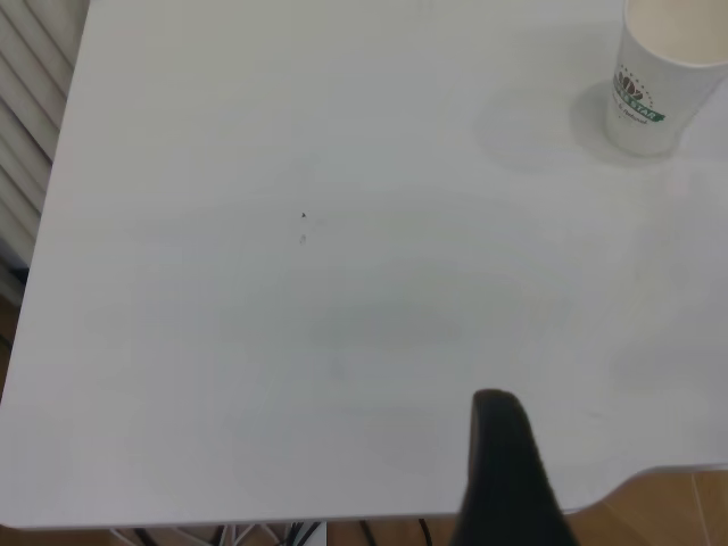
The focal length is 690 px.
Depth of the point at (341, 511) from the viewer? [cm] Approx. 46 cm
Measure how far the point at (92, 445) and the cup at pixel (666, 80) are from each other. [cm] Approx. 47 cm
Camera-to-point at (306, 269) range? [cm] Approx. 54 cm
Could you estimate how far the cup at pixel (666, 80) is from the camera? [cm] Approx. 48 cm
